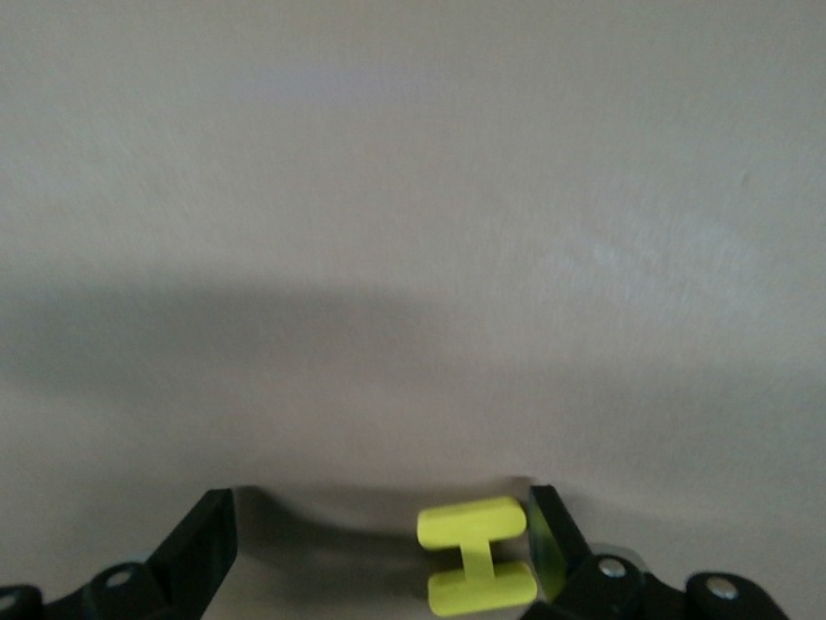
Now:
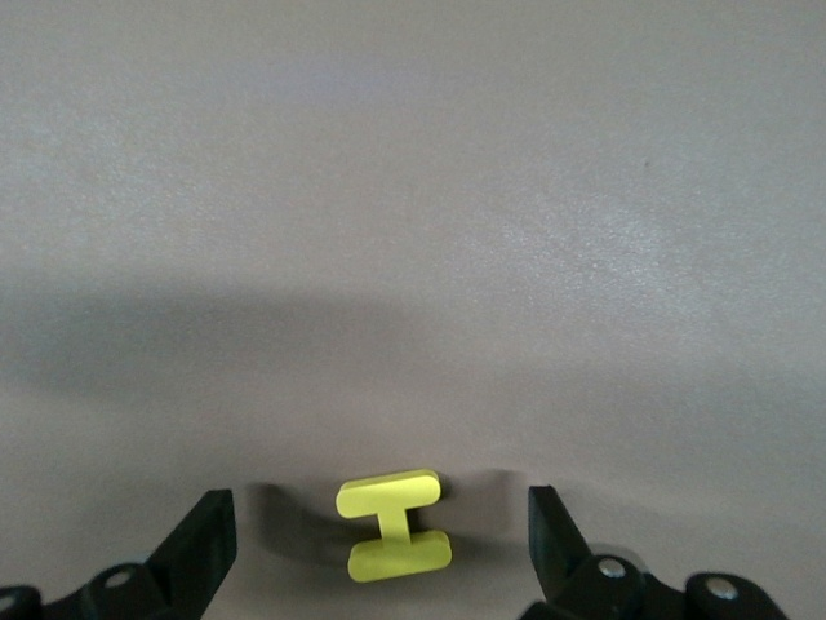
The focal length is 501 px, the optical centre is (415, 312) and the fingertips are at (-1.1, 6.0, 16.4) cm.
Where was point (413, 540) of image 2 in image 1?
[497, 573]
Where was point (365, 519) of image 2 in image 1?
[447, 550]
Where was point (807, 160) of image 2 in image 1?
out of view
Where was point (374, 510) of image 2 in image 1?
[456, 541]
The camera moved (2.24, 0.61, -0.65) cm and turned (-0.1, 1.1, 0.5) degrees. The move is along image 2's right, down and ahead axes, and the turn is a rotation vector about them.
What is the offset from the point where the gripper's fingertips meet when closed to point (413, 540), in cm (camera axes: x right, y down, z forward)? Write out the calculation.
Same point in image 1: (497, 573)
Lens distortion: small
With the camera's turn undone = (497, 573) rotated by (0.1, -1.1, -0.5) degrees = (489, 570)
Parallax in x = 489 − 413 = 76 px
Pixels from centre = 489 − 415 = 74 px
Depth = (focal length × move right − pixels from centre × move ahead) / parallax = (501 × 2.24 − 74 × (-0.65)) / 76 = (1122.24 − (-48.1)) / 76 = 1170.34 / 76 = 15.4 cm
Right of the camera = (x − centre x) × depth / focal length = (413 − 415) × 15.4 / 501 = -0.1 cm
Down from the camera = (y − centre y) × depth / focal length = (540 − 312) × 15.4 / 501 = 7.0 cm
Offset = (right, down, depth) − fingertips = (-0.1, 7.0, 15.4) − (-1.1, 6.0, 16.4) = (1.0, 1.0, -1.0) cm
Would closing now pinch that exact spot? yes
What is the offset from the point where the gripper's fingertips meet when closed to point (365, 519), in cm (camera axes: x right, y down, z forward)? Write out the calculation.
Same point in image 1: (447, 550)
Lens distortion: small
With the camera's turn undone = (447, 550) rotated by (0.1, -1.1, -0.5) degrees = (439, 548)
Parallax in x = 439 − 365 = 74 px
Pixels from centre = 439 − 415 = 24 px
Depth = (focal length × move right − pixels from centre × move ahead) / parallax = (501 × 2.24 − 24 × (-0.65)) / 74 = (1122.24 − (-15.6)) / 74 = 1137.84 / 74 = 15.4 cm
Right of the camera = (x − centre x) × depth / focal length = (365 − 415) × 15.4 / 501 = -1.5 cm
Down from the camera = (y − centre y) × depth / focal length = (519 − 312) × 15.4 / 501 = 6.4 cm
Offset = (right, down, depth) − fingertips = (-1.5, 6.4, 15.4) − (-1.1, 6.0, 16.4) = (-0.4, 0.4, -1.0) cm
Would closing now pinch that exact spot? yes
